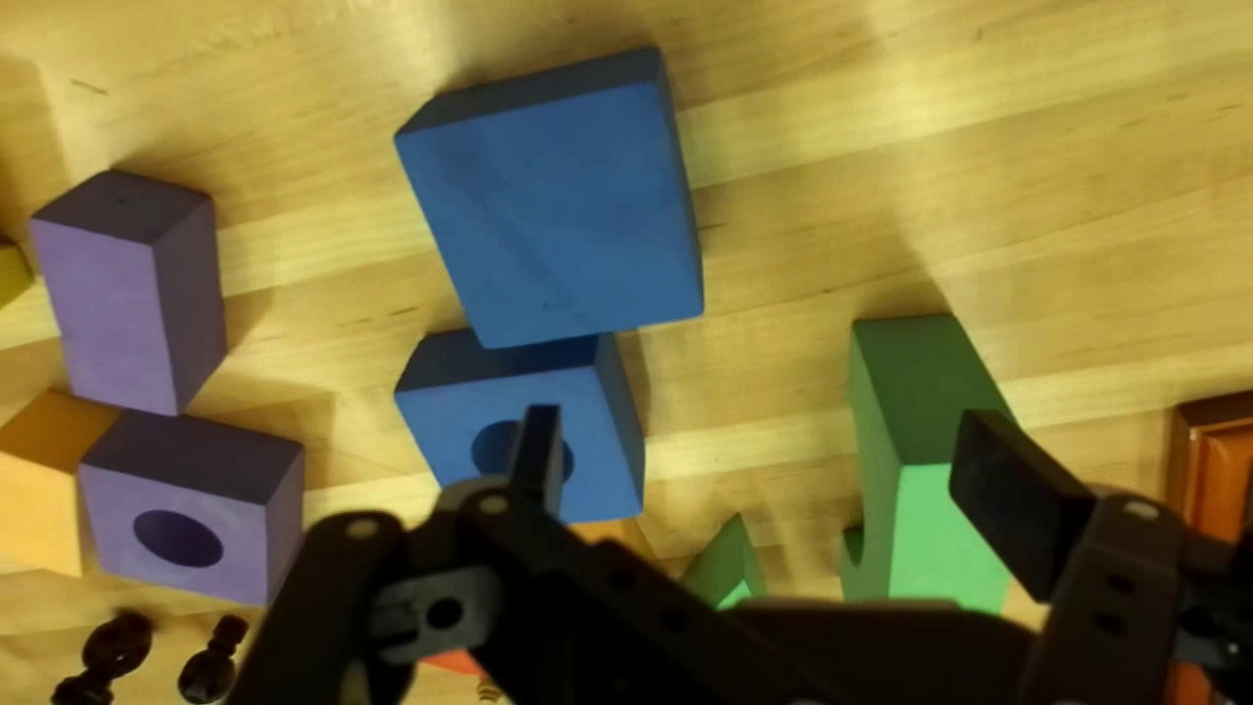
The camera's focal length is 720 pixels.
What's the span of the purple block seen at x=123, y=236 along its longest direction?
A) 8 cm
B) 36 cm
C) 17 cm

A) 8 cm

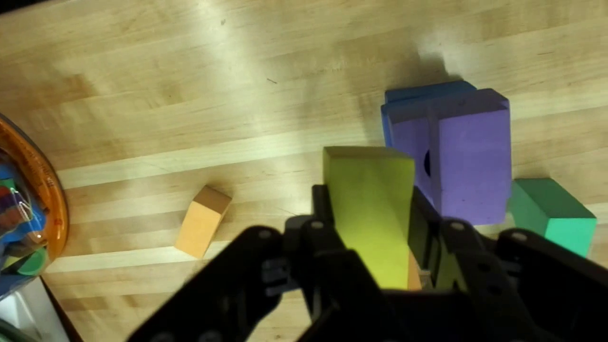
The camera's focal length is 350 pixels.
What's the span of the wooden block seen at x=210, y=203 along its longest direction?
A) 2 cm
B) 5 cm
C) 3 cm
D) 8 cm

D) 8 cm

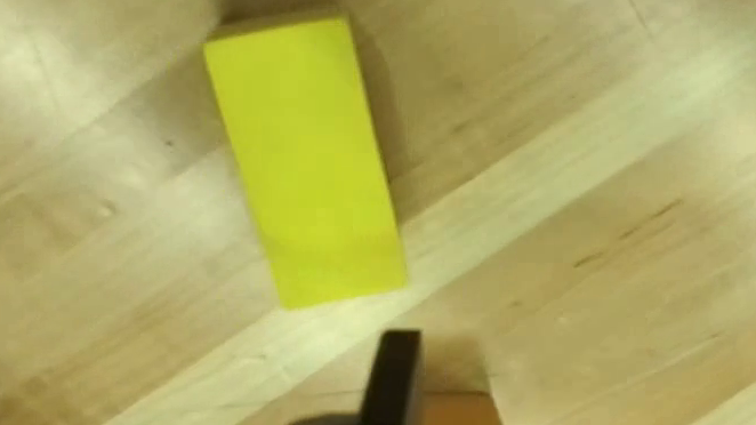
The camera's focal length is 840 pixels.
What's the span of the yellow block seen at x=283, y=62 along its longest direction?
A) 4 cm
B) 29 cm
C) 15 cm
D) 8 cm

D) 8 cm

